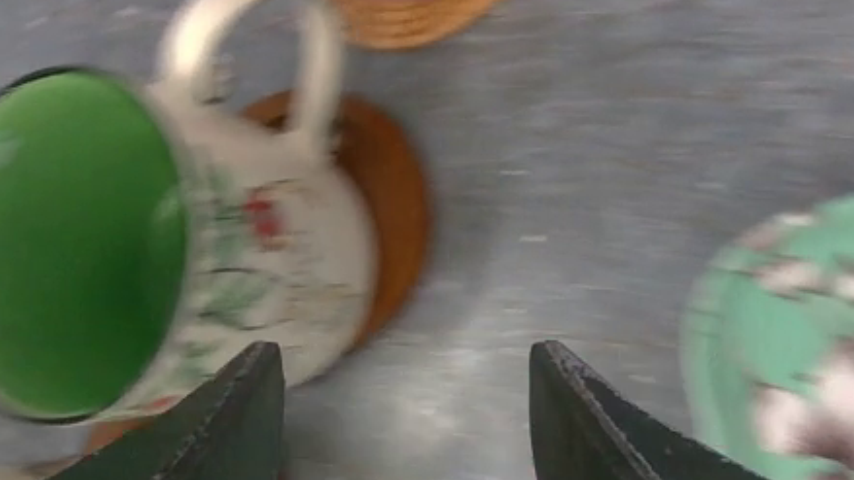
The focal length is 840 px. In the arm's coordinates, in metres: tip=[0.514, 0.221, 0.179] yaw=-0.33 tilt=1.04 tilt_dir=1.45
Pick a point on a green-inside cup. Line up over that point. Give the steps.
Green-inside cup: at (59, 228)
Where the gripper would land: (570, 358)
Offset right in the picture ≈ -0.153 m
Offset up in the picture ≈ 0.044 m
Picture right, in the arm's axes = (cos(yaw), sin(yaw)) = (cos(-0.33), sin(-0.33)) = (0.946, -0.324)
Picture up, in the arm's axes = (-sin(yaw), cos(yaw)) = (0.324, 0.946)
Move = offset right · picture right + offset up · picture up = -0.153 · (0.946, -0.324) + 0.044 · (0.324, 0.946) = (-0.130, 0.091) m
Target = tip + move = (0.514, 0.221) + (-0.130, 0.091) = (0.384, 0.312) m
Length of the move = √((-0.130)² + 0.091²) = 0.159 m
Lined up already (within 0.02 m)? 0.159 ≥ 0.02, so no
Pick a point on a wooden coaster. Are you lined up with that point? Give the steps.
Wooden coaster: at (391, 24)
Where the gripper would land: (570, 358)
Offset right in the picture ≈ -0.064 m
Offset up in the picture ≈ 0.130 m
Picture right, in the arm's axes = (cos(yaw), sin(yaw)) = (cos(-0.33), sin(-0.33)) = (0.946, -0.324)
Picture up, in the arm's axes = (-sin(yaw), cos(yaw)) = (0.324, 0.946)
Move = offset right · picture right + offset up · picture up = -0.064 · (0.946, -0.324) + 0.130 · (0.324, 0.946) = (-0.018, 0.144) m
Target = tip + move = (0.514, 0.221) + (-0.018, 0.144) = (0.496, 0.365) m
Length of the move = √((-0.018)² + 0.144²) = 0.145 m
Lined up (within 0.02 m)? 0.145 ≥ 0.02, so no
